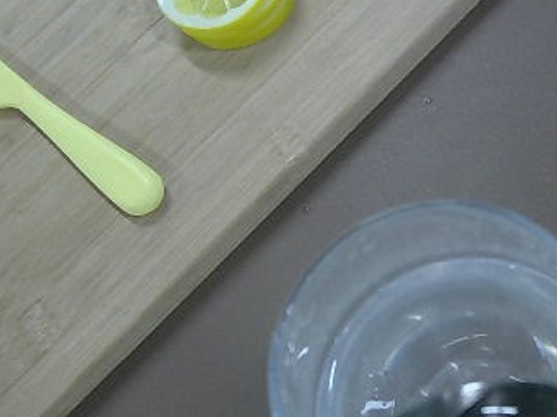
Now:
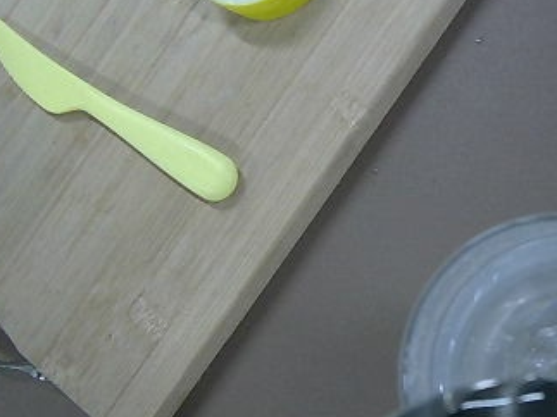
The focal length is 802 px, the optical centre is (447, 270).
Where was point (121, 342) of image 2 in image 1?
[7, 347]
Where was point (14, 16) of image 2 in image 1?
out of view
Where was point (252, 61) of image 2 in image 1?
[200, 85]
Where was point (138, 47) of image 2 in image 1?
[87, 56]
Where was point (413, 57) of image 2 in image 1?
[360, 105]
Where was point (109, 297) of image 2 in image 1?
[4, 299]
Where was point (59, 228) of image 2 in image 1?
out of view
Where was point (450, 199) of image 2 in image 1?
hidden
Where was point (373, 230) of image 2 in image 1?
[294, 267]
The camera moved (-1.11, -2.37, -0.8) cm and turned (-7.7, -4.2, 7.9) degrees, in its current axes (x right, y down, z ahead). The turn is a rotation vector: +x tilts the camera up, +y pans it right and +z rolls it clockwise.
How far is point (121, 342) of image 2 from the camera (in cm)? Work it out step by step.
Same point in image 1: (7, 347)
Lens distortion: small
Corrected for the turn = (7, 347) rotated by (7.7, 4.2, -7.9) degrees = (91, 292)
Shift in y = 292 - 342 = -50 px
Pixels from centre = 292 - 270 = 22 px
Depth = (focal length * move down - pixels from centre * move ahead) / shift = (802 * (-2.37) - 22 * (-0.8)) / (-50) = (-1900.74 - (-17.6)) / (-50) = -1883.14 / (-50) = 37.7 cm
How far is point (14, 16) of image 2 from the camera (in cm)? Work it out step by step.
Same point in image 1: out of view, so can't triangulate
Depth ≈ 41.7 cm
